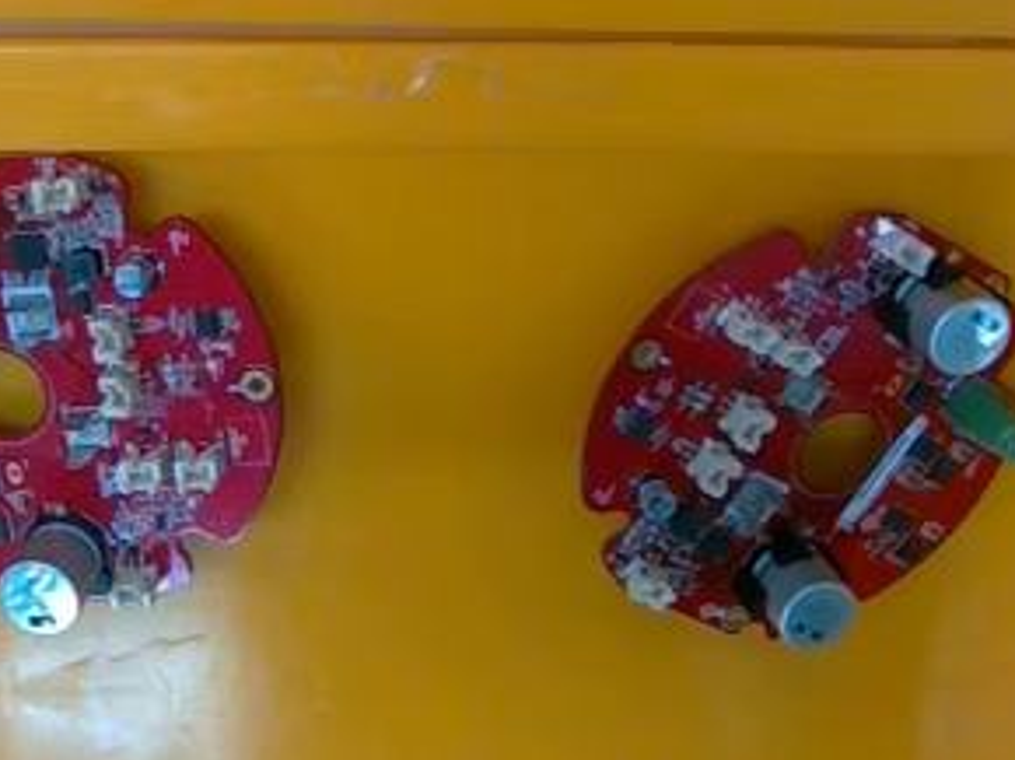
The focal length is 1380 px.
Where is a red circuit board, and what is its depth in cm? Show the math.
Location: (705, 429)
Edges: (630, 595), (969, 256)
Size in pixels = sqrt((969 - 630)^2 + (595 - 256)^2) = 479 px
True size ≈ 9.2 cm
Distance from the camera = focal length * true size / size in pixels = 1380 * 9.2 / 479 = 26.5 cm
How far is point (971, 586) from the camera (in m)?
0.29
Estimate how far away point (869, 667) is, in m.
0.30
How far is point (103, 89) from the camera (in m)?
0.18
